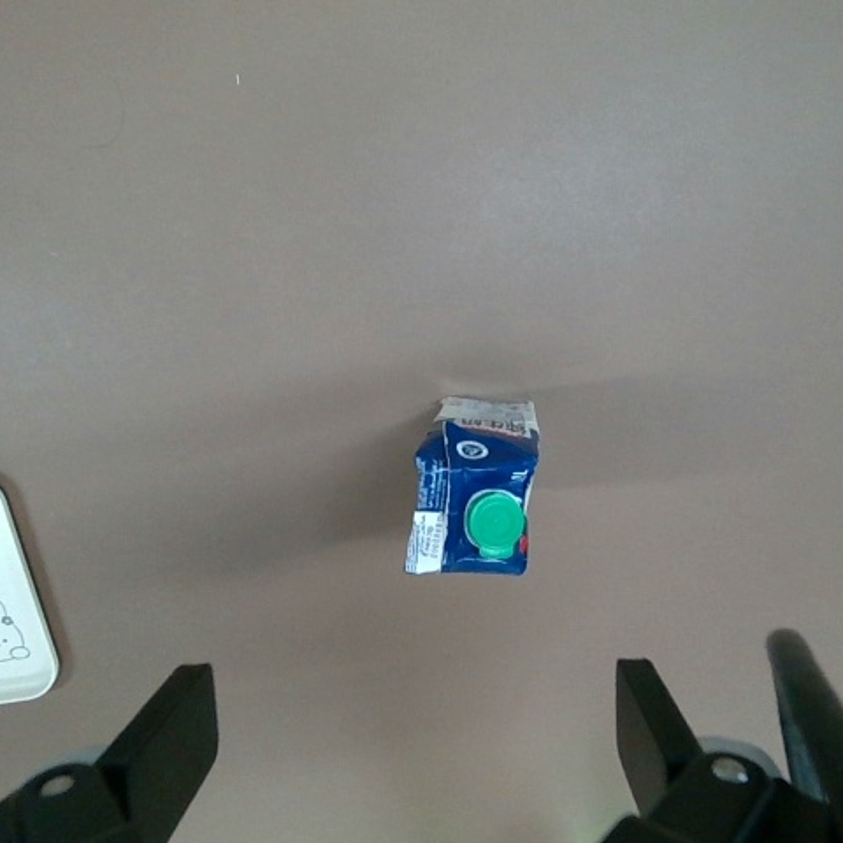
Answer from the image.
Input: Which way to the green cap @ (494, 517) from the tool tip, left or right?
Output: Right, as far as I can tell.
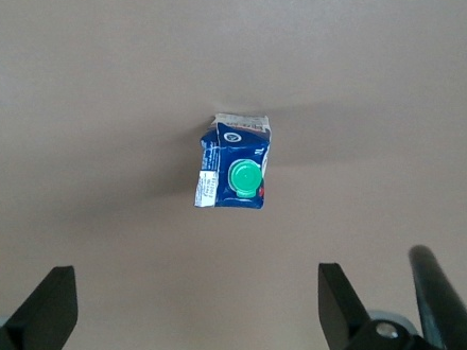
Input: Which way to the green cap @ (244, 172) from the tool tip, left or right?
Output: Right, as far as I can tell.
